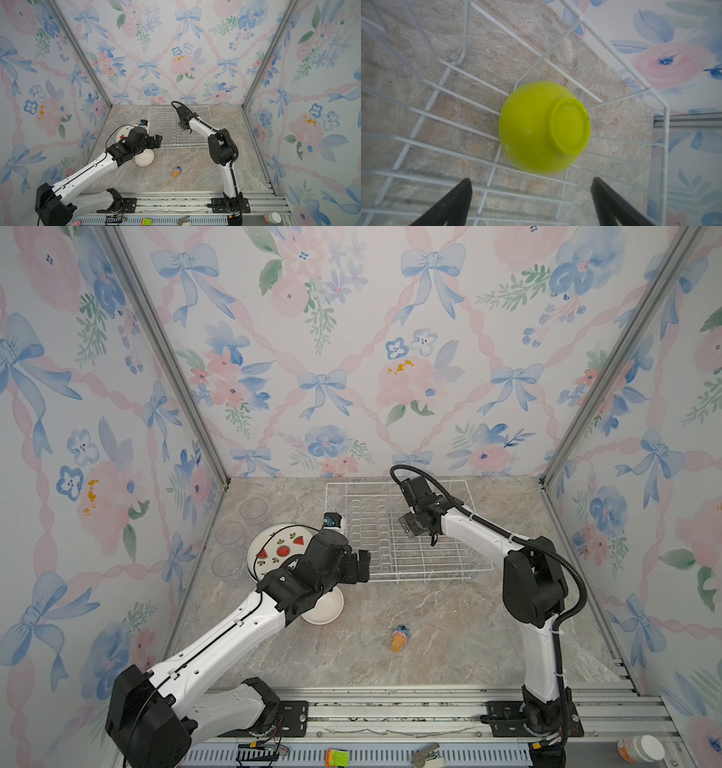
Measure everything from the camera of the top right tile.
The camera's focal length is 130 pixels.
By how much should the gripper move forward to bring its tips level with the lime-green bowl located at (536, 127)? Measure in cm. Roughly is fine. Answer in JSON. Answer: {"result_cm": 4}
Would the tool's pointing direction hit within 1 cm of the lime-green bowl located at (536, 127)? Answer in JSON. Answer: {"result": false}
